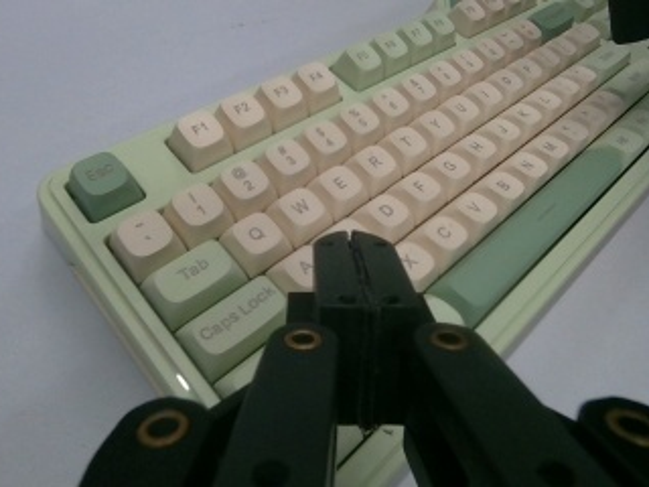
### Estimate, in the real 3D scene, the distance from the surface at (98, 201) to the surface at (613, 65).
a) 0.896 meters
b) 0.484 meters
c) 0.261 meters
c) 0.261 meters

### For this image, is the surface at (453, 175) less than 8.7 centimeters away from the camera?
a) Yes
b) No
b) No

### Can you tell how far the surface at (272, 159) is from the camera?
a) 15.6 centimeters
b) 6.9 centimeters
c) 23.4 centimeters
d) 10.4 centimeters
a) 15.6 centimeters

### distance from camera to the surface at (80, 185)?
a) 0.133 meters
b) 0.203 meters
a) 0.133 meters

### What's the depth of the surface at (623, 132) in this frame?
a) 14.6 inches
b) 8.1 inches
b) 8.1 inches

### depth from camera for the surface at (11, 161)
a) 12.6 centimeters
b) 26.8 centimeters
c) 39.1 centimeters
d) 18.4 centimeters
d) 18.4 centimeters

